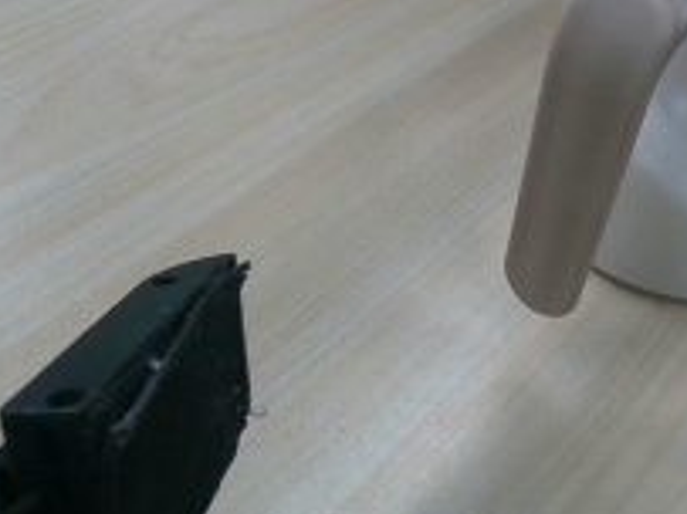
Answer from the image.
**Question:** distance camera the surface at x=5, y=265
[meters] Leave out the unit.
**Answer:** 0.193

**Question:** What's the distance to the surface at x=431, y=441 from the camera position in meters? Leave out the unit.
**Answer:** 0.155

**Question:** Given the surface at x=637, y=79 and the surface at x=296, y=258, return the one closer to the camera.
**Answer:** surface at x=637, y=79

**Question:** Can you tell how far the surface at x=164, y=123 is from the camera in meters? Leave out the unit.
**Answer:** 0.224

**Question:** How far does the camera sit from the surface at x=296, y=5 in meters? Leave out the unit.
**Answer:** 0.262

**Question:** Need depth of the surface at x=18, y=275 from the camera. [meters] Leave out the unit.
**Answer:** 0.191

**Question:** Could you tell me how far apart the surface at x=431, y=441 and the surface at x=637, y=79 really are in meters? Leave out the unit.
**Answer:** 0.087

